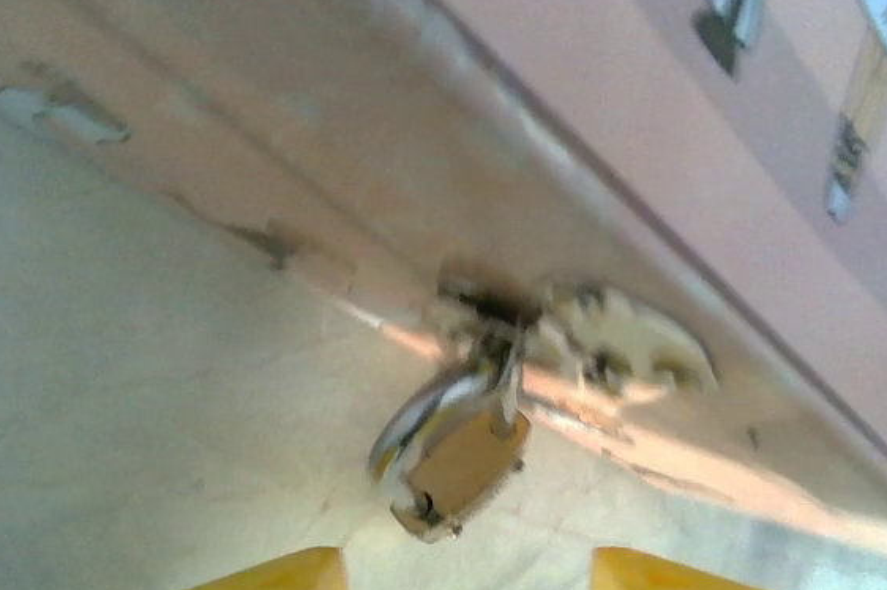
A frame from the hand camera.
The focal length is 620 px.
(1) Would pulling the pink tin at [725, 156] to the right bring it closer to the centre of the photo?
A. no
B. yes
Solution: A
(2) When the pink tin at [725, 156] is dragged toward the photo's centre, which side of it leads, right or left?
A. left
B. right
Solution: A
